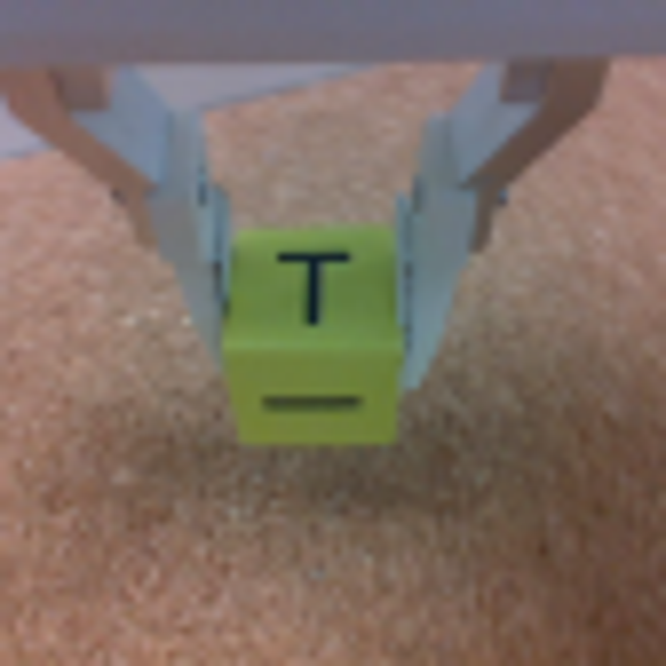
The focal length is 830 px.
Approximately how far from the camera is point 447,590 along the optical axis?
0.206 m

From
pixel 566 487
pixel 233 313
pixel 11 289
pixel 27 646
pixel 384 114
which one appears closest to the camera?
pixel 233 313

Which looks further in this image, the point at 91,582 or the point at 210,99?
the point at 210,99

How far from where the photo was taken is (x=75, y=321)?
270mm

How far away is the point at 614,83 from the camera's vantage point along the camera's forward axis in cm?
35.8

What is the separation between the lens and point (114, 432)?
0.240 m

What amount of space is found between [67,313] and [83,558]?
3.57 inches

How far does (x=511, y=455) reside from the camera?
232 millimetres

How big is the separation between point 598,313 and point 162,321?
14.0cm

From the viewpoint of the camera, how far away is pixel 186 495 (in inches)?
8.86

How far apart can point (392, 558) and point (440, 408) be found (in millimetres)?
50

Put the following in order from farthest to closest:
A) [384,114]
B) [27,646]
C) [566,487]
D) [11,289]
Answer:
[384,114] → [11,289] → [566,487] → [27,646]

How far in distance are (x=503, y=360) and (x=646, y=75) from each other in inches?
7.05

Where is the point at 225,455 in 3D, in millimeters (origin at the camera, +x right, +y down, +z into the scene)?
(-32, 34, 233)

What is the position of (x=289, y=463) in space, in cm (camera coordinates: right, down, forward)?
(-1.4, 3.6, 23.1)

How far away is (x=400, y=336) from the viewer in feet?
0.566

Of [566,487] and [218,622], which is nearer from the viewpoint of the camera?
[218,622]

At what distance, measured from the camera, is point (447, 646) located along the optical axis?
0.197 meters

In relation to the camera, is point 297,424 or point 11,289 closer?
point 297,424

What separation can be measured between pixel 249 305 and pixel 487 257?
13.1cm

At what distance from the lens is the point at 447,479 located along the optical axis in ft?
0.746

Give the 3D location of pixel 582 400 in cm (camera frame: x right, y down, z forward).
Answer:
(7.1, 1.9, 24.5)

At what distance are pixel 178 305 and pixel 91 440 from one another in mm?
57
